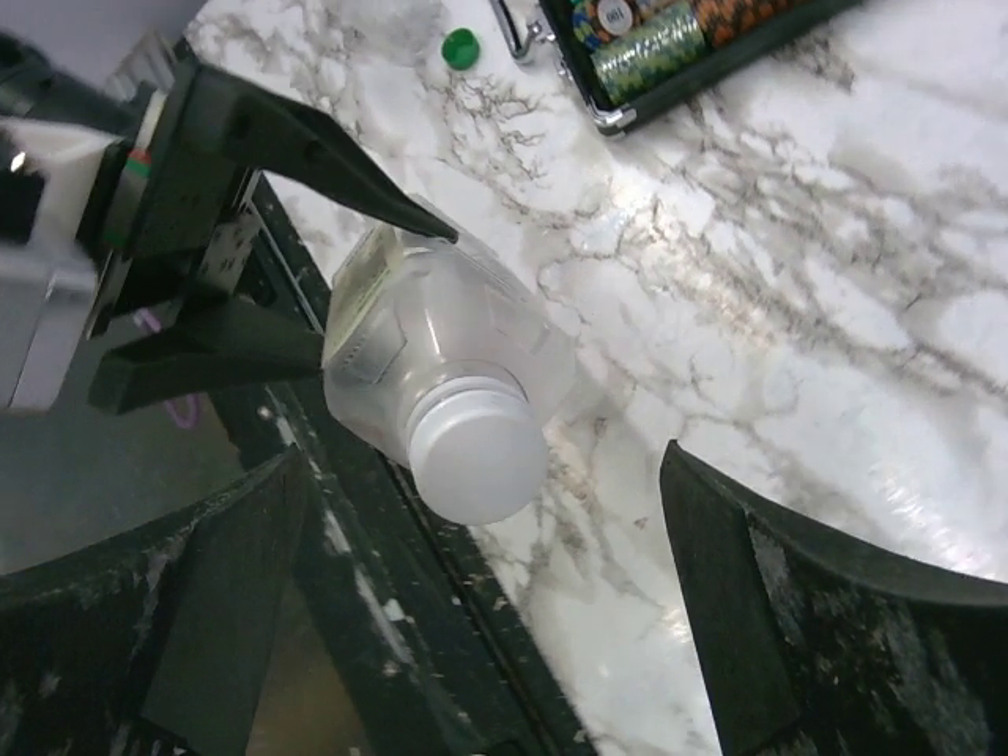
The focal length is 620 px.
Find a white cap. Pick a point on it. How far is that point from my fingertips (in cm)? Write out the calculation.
Where the fingertips would meet: pixel (482, 463), depth ≈ 14.9 cm
White cap: pixel (478, 452), depth ≈ 17.5 cm
Forward = object depth - fingertip depth = 17.5 - 14.9 = 2.6 cm
Right of the fingertips ≈ -0.2 cm
Down from the fingertips ≈ 0.0 cm
Distance = √(forward² + right² + down²) = √(2.6² + (-0.2)² + 0.0²) = 2.6 cm
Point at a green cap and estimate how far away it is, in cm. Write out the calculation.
Pixel: (460, 48)
Edge pixels: (447, 35), (475, 63)
Span in the image = √((475 - 447)² + (63 - 35)²) = 40 px
Physical span ≈ 3.2 cm
Distance from the camera = focal length · physical span / span in the image = 620 · 3.2 / 40 = 49.6 cm
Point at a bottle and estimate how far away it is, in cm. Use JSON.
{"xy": [449, 369], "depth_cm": 19.7}
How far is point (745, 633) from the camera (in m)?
0.096
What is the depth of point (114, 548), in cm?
8.9
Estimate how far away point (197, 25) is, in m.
0.659
